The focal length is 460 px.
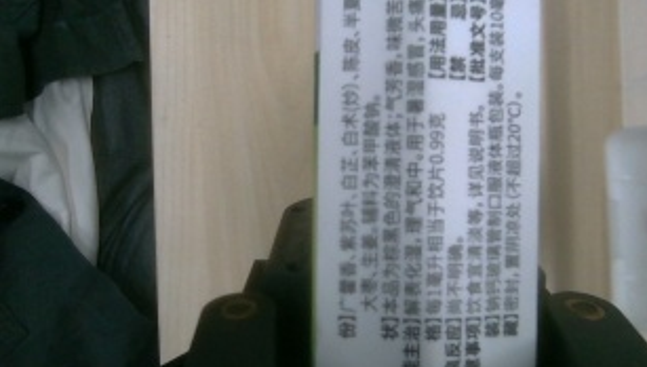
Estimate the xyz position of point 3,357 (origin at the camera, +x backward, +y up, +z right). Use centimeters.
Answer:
(-27.4, -10.4, -19.0)

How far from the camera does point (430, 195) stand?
61 mm

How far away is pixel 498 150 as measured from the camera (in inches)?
2.53

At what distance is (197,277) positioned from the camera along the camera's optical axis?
0.211 m

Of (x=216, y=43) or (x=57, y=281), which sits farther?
(x=57, y=281)

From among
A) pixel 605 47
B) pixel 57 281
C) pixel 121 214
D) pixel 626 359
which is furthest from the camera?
pixel 121 214

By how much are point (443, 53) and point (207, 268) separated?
0.174 m

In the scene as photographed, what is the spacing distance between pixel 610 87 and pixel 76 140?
0.295 metres

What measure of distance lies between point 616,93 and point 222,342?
0.218 metres

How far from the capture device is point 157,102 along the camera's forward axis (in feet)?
0.694

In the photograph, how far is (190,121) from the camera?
0.694ft

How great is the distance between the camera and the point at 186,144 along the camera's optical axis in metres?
0.211

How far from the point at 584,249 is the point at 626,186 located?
66 mm

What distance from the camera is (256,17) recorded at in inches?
8.32

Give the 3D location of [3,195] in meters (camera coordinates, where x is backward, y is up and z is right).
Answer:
(-0.268, -0.007, -0.183)

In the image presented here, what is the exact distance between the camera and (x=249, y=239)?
211mm

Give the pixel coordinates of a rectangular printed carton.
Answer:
[422, 203]

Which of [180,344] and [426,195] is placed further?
[180,344]
